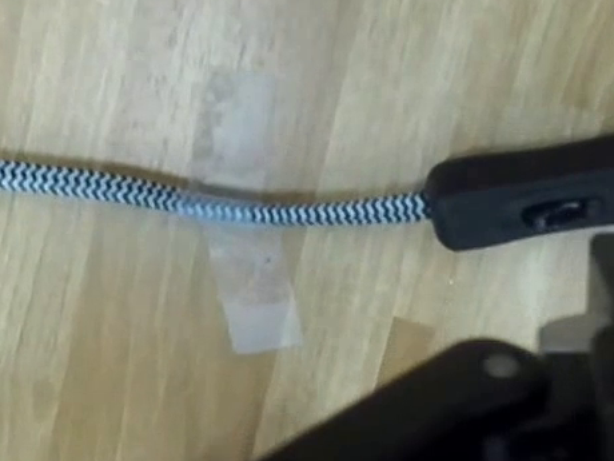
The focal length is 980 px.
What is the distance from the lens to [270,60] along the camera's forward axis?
0.229 metres

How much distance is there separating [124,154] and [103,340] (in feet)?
0.156

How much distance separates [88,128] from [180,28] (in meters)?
0.034

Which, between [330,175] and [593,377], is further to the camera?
[330,175]

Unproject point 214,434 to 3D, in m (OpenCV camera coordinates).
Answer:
(-0.022, 0.051, 0.257)

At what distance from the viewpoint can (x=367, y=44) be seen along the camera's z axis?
8.78 inches

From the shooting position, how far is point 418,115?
8.84 inches

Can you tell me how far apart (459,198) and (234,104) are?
0.200 feet

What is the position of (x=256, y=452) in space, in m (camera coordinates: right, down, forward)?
(-0.012, 0.056, 0.255)

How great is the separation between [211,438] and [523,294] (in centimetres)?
8.8

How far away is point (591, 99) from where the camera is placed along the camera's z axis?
0.214 metres

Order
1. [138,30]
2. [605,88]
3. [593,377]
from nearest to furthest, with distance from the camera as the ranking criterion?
[593,377]
[605,88]
[138,30]

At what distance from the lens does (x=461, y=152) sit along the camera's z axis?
224 mm

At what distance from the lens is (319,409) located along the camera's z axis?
24.9cm

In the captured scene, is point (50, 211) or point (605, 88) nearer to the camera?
point (605, 88)

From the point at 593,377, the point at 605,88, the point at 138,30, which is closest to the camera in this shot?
the point at 593,377

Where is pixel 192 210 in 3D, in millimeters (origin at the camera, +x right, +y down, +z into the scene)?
(-26, -5, 234)

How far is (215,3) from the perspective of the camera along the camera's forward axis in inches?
9.02

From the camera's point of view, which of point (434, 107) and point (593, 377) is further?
point (434, 107)

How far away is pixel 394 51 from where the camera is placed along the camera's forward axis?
0.222m

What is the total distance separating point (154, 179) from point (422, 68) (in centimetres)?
7.0

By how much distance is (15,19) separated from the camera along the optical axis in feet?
0.791

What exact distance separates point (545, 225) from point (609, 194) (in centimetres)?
1.5
